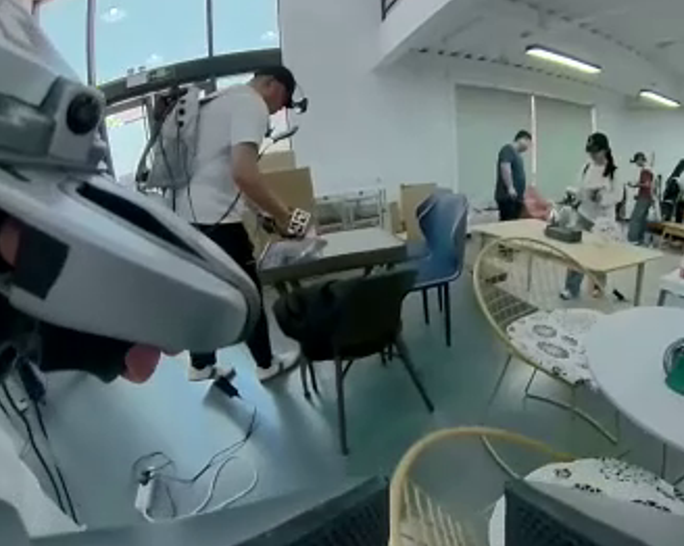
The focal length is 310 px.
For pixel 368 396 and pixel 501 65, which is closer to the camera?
pixel 368 396

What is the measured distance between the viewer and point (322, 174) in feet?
14.320

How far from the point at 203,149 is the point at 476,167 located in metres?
4.247

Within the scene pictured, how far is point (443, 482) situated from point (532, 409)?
53.0 cm

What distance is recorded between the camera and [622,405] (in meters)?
0.294

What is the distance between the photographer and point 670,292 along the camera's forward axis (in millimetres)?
898

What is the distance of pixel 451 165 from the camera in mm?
4457

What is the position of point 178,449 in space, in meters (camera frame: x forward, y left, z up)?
(1.327, 0.800, -0.755)

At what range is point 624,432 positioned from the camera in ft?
2.577

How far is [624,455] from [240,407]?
1.728 meters

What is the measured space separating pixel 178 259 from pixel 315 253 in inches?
50.86

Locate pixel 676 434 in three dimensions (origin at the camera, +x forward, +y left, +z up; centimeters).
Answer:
(21.3, -41.1, -19.6)

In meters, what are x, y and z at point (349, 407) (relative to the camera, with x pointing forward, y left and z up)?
(1.367, -0.011, -0.603)

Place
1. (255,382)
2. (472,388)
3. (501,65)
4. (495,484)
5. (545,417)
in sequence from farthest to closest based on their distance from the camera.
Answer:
(501,65), (255,382), (472,388), (545,417), (495,484)

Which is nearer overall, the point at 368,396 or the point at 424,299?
the point at 368,396

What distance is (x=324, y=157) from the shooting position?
169.83 inches

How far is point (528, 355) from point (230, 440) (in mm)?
1287

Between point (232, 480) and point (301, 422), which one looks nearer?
point (232, 480)

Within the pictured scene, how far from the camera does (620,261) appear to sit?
137.0cm

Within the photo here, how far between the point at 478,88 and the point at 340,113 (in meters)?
2.043

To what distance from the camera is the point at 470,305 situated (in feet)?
7.004

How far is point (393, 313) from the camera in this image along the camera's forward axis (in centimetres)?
105.1

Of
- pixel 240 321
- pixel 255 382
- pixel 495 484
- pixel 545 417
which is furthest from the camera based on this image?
pixel 255 382
